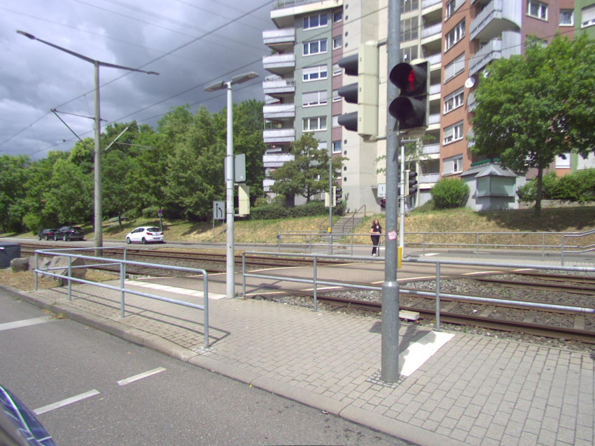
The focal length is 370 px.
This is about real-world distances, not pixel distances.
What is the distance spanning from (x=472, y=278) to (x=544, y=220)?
12859 millimetres

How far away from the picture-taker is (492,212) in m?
21.3

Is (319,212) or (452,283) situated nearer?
(452,283)

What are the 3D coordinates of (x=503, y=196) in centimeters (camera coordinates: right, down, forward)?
(1428, -183, 2527)

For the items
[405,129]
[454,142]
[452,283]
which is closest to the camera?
[405,129]

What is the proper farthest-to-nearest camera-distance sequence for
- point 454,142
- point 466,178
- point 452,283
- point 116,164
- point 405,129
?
point 116,164, point 454,142, point 466,178, point 452,283, point 405,129

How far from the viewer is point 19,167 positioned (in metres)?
73.5

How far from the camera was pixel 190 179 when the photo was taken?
33.3 metres

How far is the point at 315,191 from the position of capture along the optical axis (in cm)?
3370

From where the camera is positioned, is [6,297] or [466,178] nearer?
[6,297]

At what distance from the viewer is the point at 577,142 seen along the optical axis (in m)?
16.3

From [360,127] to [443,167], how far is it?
33.6 m

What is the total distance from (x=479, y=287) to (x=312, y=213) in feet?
82.9

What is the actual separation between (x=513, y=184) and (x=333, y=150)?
64.9ft

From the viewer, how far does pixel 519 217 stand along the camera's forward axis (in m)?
19.4

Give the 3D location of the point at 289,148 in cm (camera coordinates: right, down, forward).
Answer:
(-91, -864, 4443)

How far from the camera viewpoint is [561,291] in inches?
300

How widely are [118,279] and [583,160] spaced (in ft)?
111

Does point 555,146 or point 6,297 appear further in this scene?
point 555,146

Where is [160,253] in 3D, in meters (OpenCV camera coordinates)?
(-7.41, 1.61, 20.37)

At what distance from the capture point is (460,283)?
829 cm

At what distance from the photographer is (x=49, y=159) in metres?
74.2

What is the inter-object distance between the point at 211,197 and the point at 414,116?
31872 millimetres
